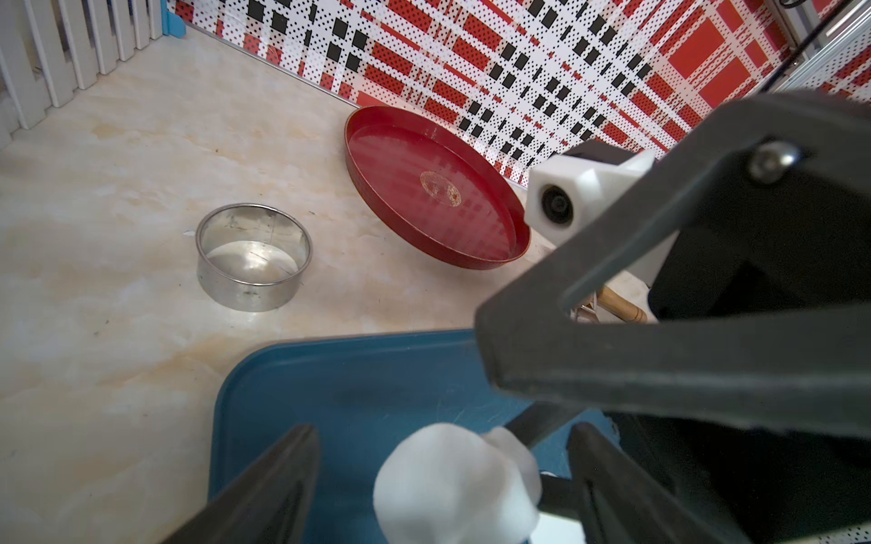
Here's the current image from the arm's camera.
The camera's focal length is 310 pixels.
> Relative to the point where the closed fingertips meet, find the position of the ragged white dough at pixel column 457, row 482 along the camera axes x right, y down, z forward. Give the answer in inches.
(0.2, 0.4, -0.2)
